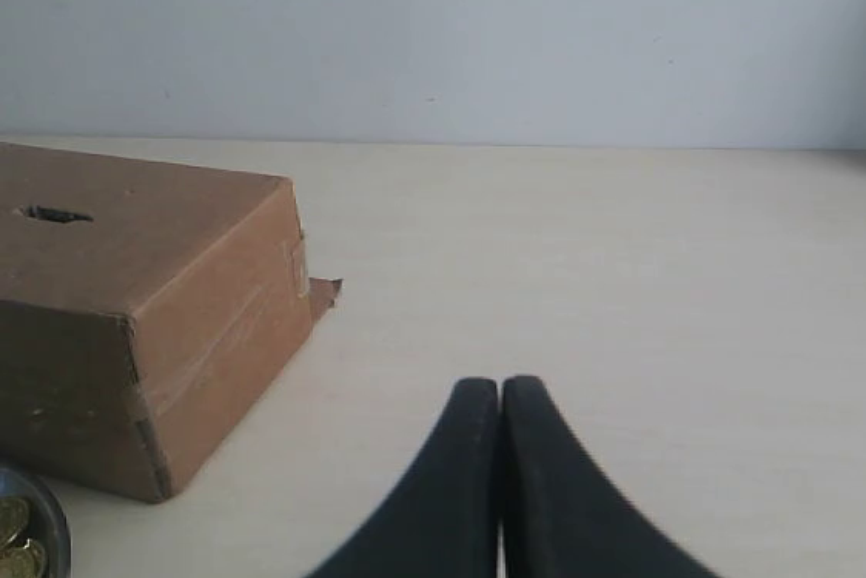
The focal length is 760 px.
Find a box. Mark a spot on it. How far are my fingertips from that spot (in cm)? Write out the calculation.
Where the fingertips would meet: at (500, 438), depth ≈ 12.0 cm
Box: at (159, 298), depth ≈ 31.4 cm
Forward = object depth - fingertip depth = 31.4 - 12.0 = 19.4 cm
Right of the fingertips ≈ -13.8 cm
Down from the fingertips ≈ -0.3 cm
Distance = √(forward² + right² + down²) = √(19.4² + (-13.8)² + (-0.3)²) = 23.8 cm
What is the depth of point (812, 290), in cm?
48.7
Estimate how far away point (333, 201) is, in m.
0.61
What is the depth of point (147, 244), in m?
0.34
